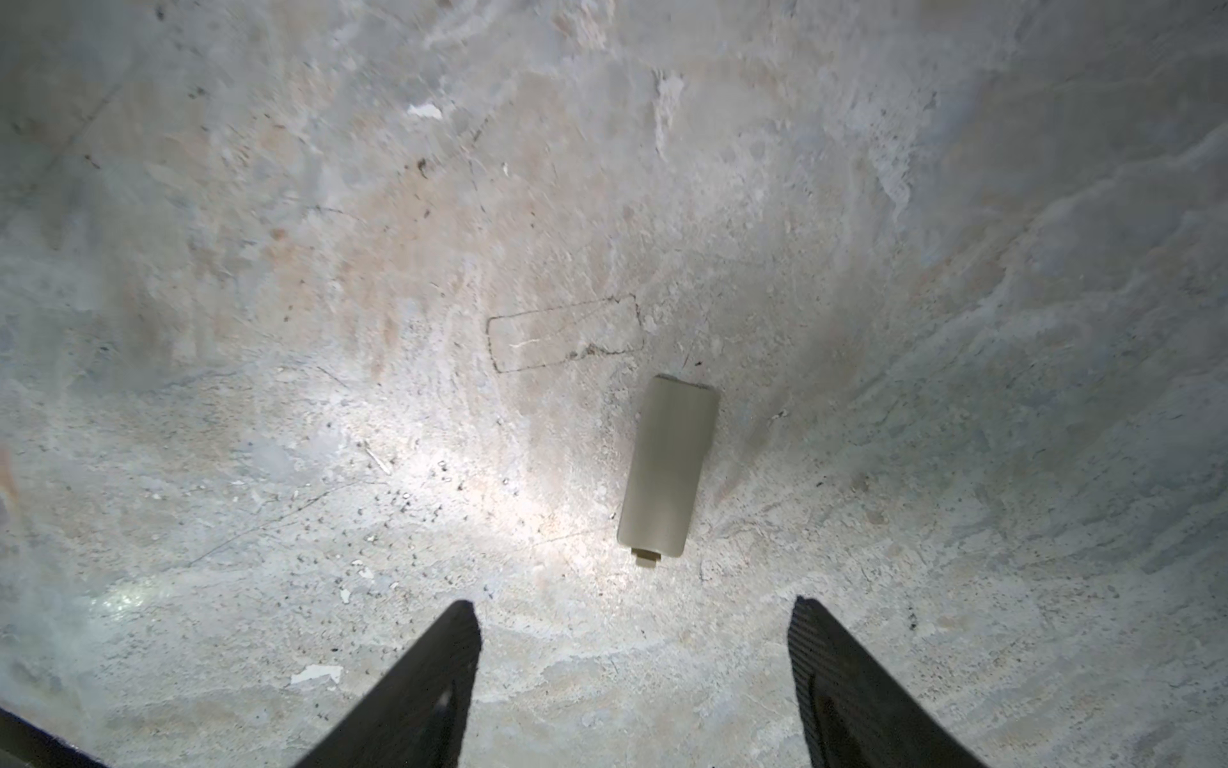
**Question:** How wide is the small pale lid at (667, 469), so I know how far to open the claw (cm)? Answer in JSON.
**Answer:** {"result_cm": 2.4}

